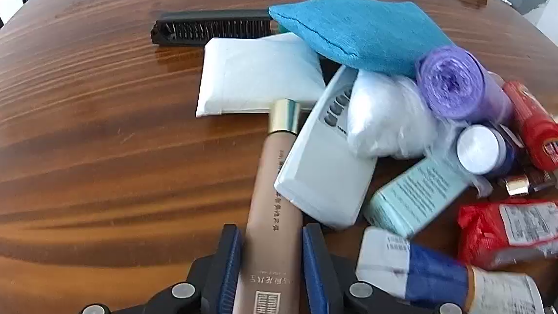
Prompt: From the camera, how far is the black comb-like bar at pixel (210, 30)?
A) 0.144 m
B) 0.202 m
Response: B

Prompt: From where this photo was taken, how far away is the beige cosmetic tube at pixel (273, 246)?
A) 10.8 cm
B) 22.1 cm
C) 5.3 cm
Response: A

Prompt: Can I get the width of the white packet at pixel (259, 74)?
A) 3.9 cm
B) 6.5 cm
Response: B

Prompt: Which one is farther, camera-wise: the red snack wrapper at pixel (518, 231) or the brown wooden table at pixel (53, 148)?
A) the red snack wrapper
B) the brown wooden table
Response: B

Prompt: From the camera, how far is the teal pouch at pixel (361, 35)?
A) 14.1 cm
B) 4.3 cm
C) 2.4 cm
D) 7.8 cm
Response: A

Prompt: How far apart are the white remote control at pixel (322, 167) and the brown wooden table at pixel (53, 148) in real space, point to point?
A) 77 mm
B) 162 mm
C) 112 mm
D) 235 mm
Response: B

